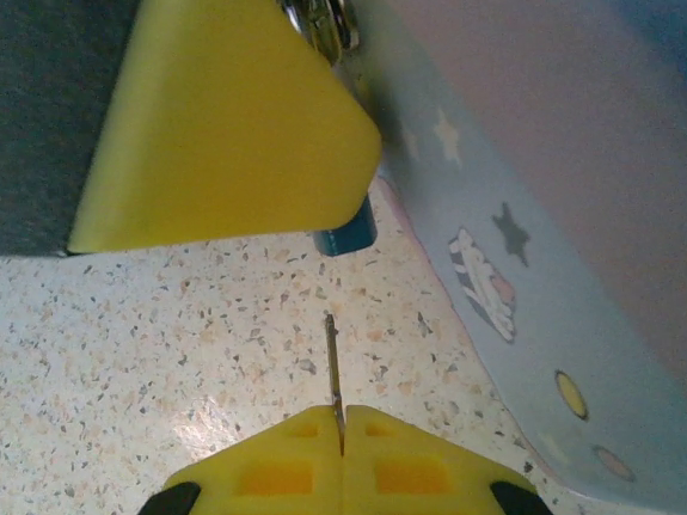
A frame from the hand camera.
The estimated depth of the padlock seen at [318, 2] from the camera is 7.1 cm.
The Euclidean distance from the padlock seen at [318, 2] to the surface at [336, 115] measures 2.4 cm.
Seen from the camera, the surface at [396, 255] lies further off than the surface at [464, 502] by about 7.6 cm.
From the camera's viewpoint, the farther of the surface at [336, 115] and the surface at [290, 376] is the surface at [290, 376].
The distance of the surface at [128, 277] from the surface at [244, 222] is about 12.8 cm.
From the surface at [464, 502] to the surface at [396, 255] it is 8.3 cm.
